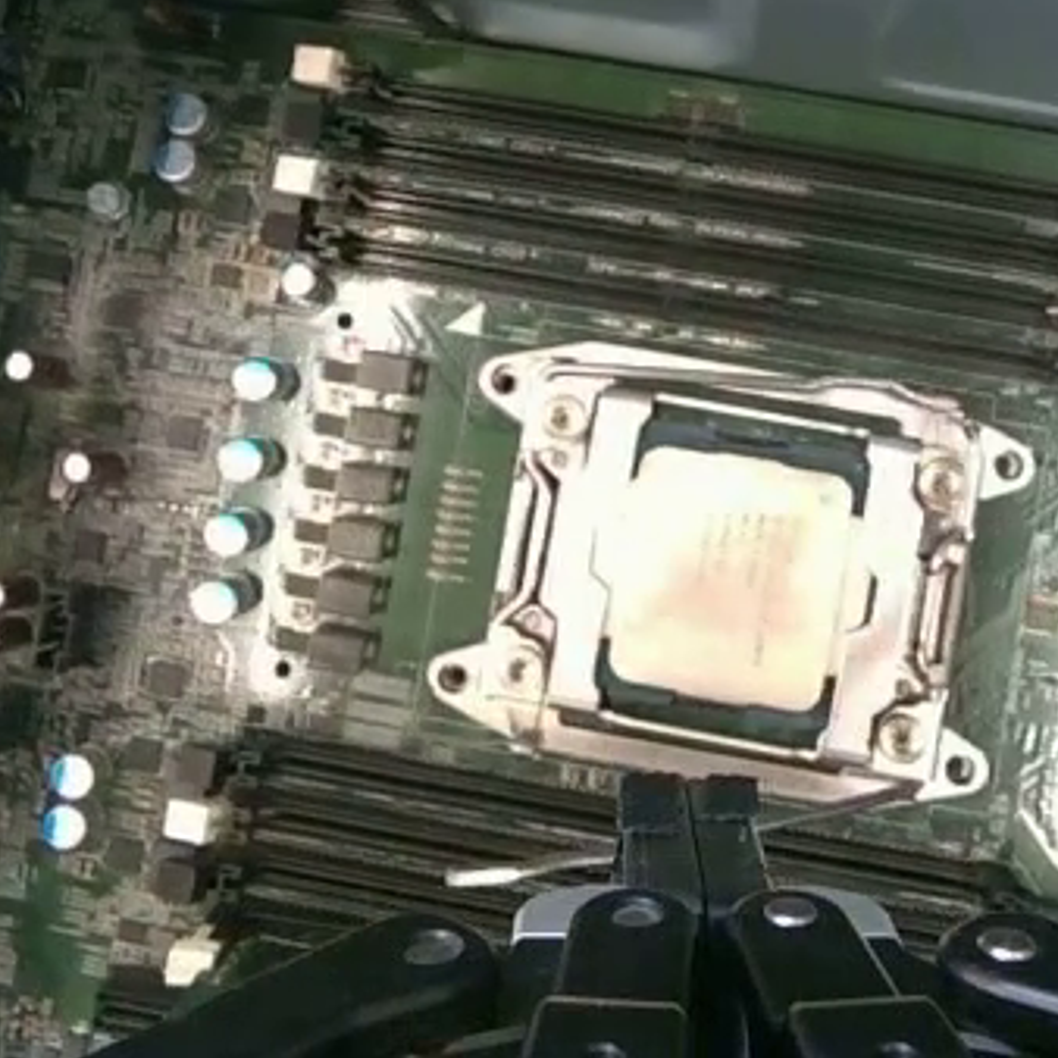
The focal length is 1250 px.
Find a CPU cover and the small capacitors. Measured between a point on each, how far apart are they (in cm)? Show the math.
CPU cover: pixel (915, 602), depth ≈ 22.3 cm
Small capacitors: pixel (242, 458), depth ≈ 22.7 cm
Gap in the image plane ≈ 12.4 cm
Depth gap = 22.7 - 22.3 = 0.4 cm
Straight-line distance = √(gap in the image plane² + depth gap²) = √(12.4² + 0.4²) = 12.4 cm
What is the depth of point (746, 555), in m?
0.222
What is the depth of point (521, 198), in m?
0.236
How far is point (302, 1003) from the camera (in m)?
0.096
